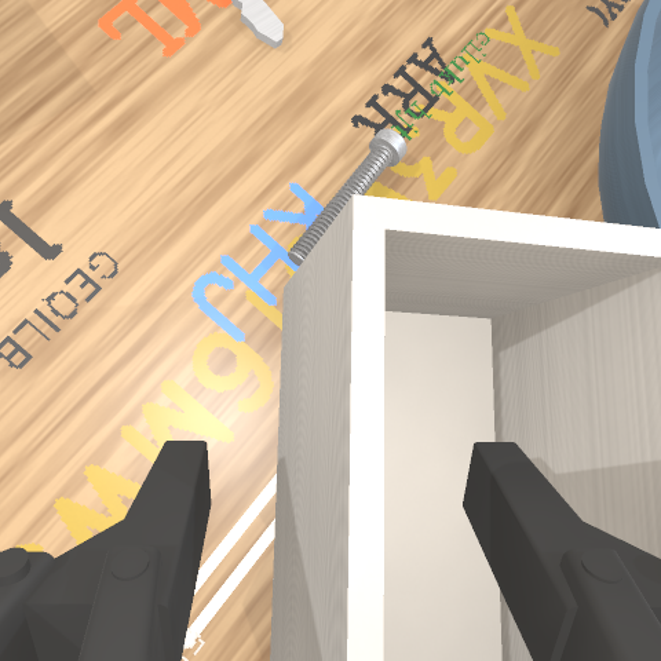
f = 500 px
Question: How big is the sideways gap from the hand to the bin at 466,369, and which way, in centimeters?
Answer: 3.7cm right, approximately.

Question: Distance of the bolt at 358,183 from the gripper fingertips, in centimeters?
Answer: About 7.3cm.

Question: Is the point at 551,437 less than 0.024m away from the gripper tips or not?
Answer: No

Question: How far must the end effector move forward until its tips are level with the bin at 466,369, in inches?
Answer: Still 1.6in.

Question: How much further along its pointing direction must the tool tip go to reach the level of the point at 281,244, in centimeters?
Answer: The point at 281,244: 5.2cm.

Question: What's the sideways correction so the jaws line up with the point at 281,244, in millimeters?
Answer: Around 11mm left.

